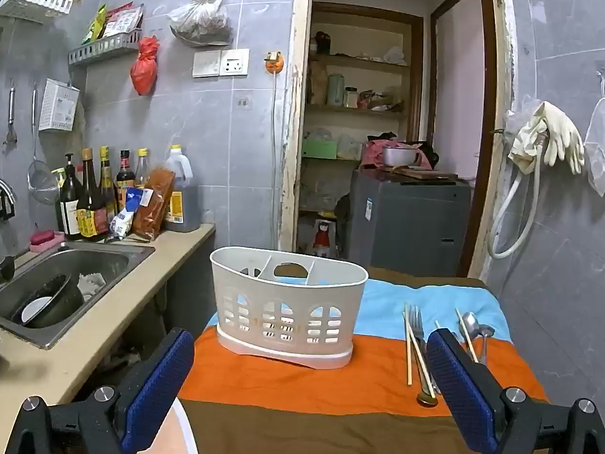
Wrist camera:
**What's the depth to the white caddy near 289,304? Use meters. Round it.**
0.32 meters

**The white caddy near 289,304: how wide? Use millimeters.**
176 millimeters

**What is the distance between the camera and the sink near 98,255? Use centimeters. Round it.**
66 centimeters

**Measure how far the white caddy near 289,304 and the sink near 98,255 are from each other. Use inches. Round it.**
25 inches

